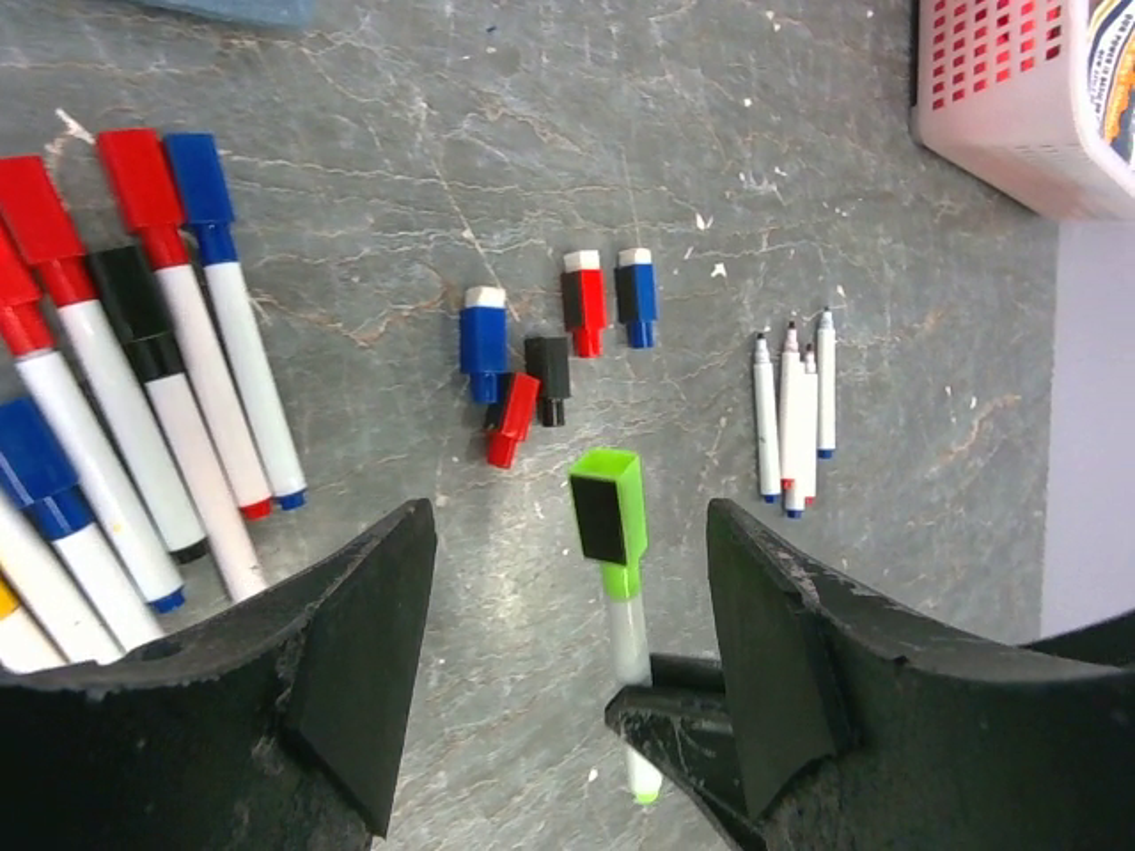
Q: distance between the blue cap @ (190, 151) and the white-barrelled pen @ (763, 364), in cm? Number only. 26.0
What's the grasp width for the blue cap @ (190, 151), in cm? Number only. 1.1
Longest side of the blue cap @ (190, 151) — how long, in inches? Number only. 1.3
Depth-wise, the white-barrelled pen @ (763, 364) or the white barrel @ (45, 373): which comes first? white barrel
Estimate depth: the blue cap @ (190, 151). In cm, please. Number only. 17.7
